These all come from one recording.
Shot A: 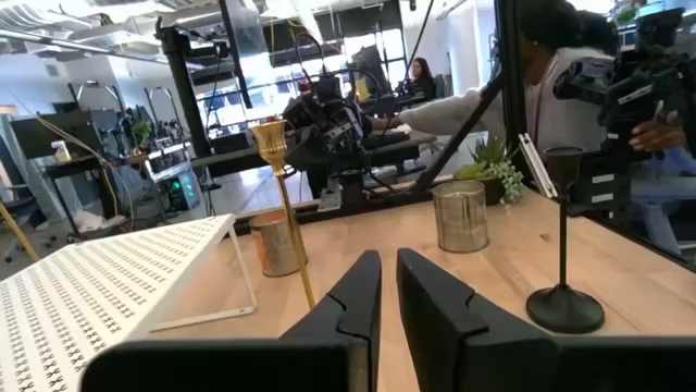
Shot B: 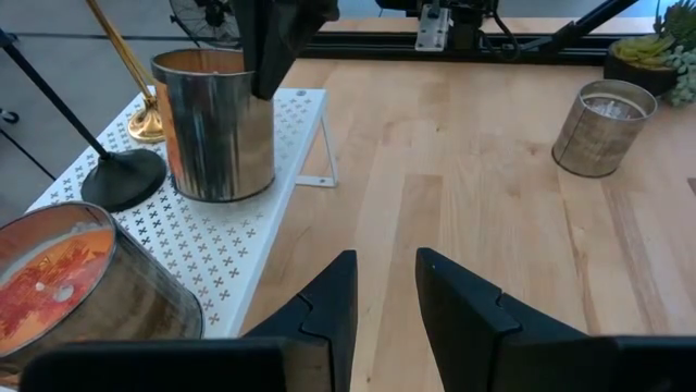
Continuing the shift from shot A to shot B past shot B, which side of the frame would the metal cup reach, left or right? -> Left
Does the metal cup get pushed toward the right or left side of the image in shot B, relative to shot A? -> Left
